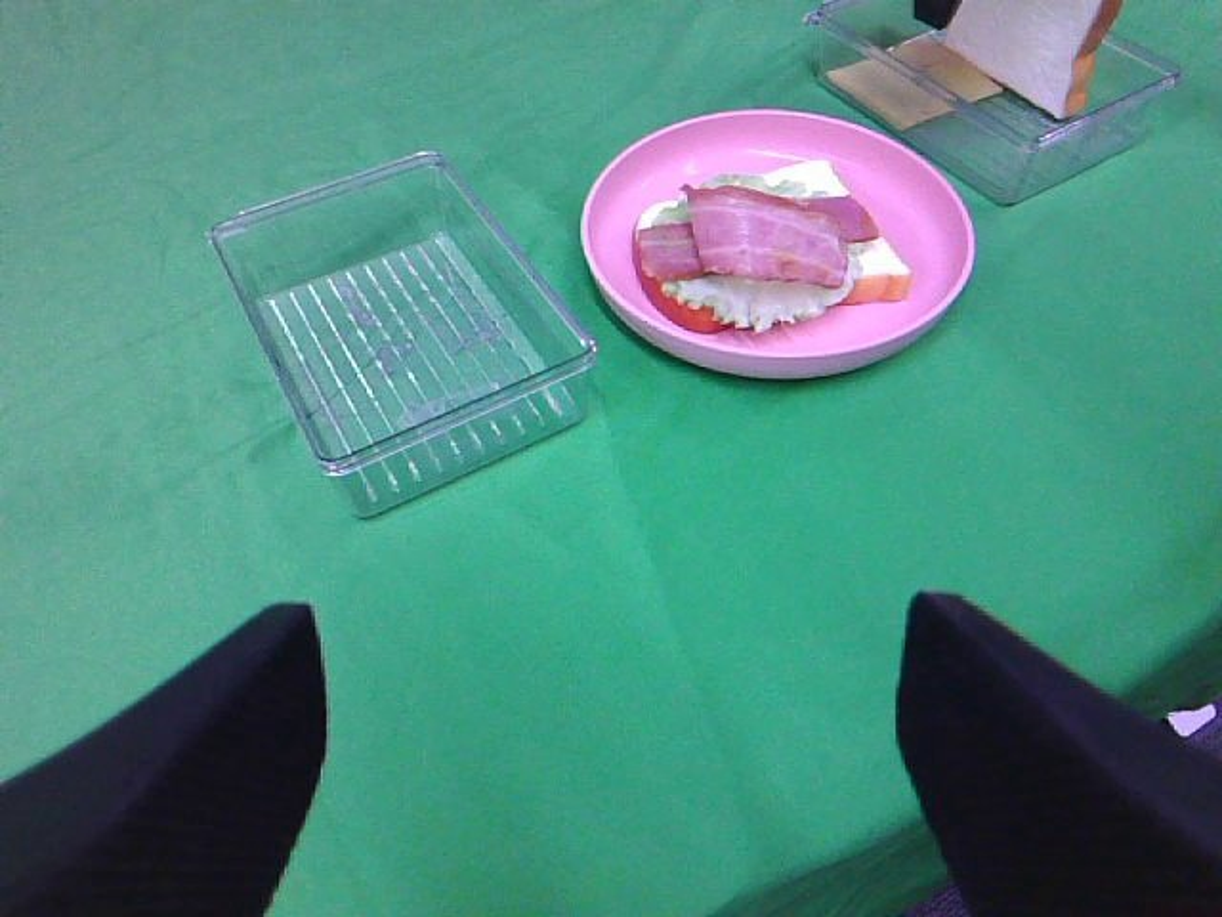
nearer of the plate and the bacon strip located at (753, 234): bacon strip
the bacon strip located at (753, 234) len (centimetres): 8.0
